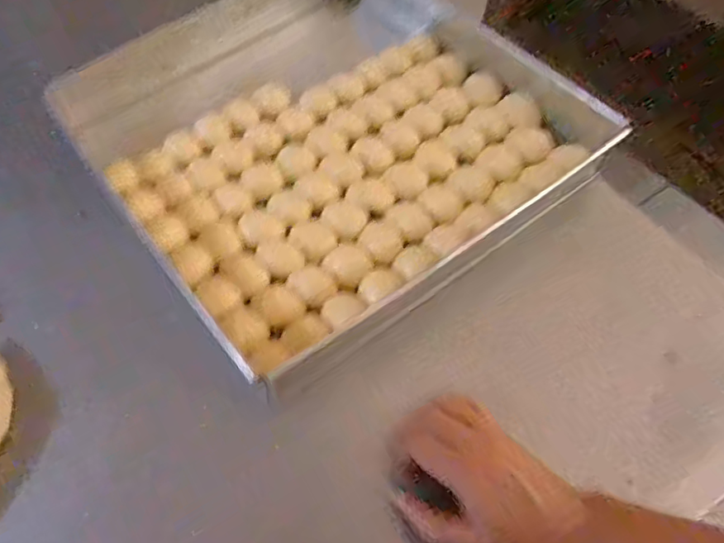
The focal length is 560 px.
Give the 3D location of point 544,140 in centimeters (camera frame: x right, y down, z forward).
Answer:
(18.1, -13.3, 58.7)

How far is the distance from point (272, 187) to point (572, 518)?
36.5cm

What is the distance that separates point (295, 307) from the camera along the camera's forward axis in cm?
46.6

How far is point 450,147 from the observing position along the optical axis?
57.5 cm

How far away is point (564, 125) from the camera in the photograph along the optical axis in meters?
0.590

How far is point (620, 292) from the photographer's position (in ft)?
1.614

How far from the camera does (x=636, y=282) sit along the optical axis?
49.4 centimetres

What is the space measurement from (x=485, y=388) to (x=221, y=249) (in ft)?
0.844

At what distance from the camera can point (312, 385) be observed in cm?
44.7

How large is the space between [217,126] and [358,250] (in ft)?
0.708

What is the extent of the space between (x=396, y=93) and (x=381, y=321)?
278 mm

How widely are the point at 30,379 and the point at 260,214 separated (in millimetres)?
244

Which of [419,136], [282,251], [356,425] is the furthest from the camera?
[419,136]

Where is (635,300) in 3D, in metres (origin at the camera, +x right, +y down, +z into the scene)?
(0.224, 0.024, 0.493)

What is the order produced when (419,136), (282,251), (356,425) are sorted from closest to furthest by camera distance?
1. (356,425)
2. (282,251)
3. (419,136)

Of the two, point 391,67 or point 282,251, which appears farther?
point 391,67

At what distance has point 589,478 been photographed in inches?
18.03

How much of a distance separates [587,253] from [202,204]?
0.343m

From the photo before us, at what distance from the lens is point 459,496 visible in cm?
37.4

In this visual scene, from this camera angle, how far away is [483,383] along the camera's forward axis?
478mm

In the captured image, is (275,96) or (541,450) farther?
(275,96)

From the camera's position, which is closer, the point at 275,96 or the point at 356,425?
the point at 356,425

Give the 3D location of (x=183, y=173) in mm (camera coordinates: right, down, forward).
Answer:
(-179, -99, 538)
